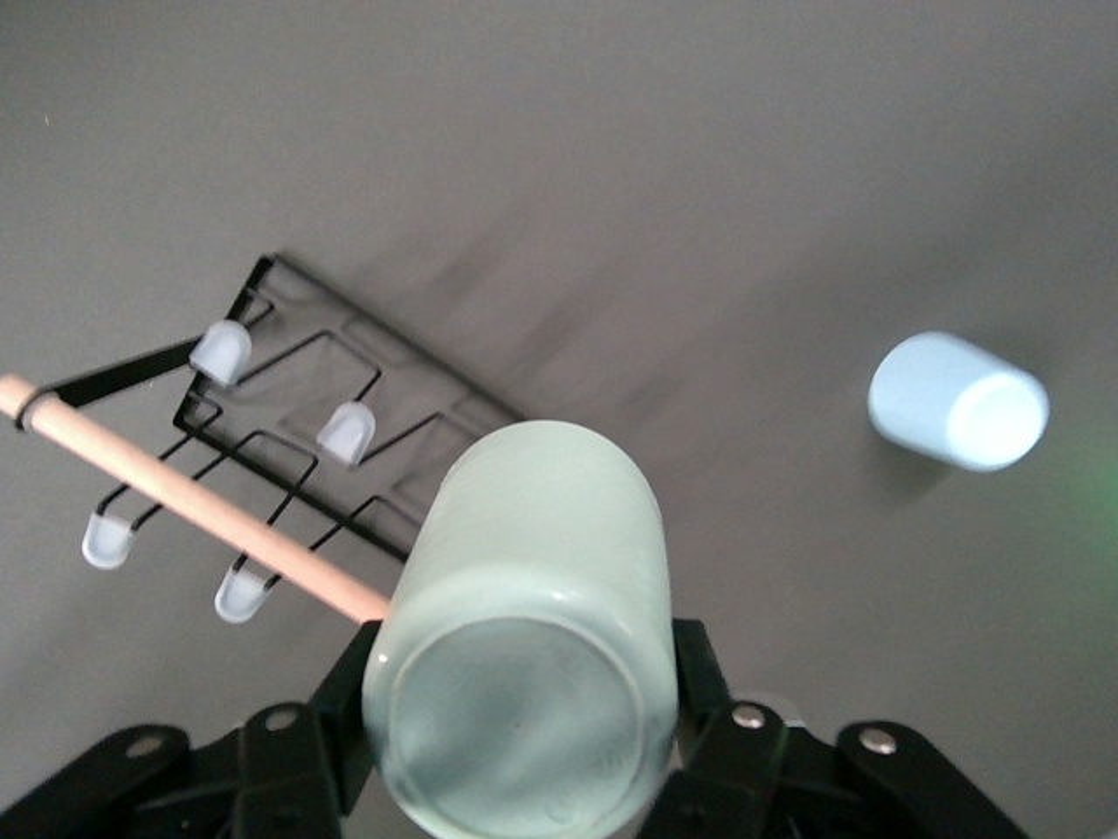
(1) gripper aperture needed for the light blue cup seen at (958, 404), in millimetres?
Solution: Approximately 103 millimetres.
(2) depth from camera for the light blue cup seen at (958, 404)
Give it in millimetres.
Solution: Estimated at 378 millimetres.
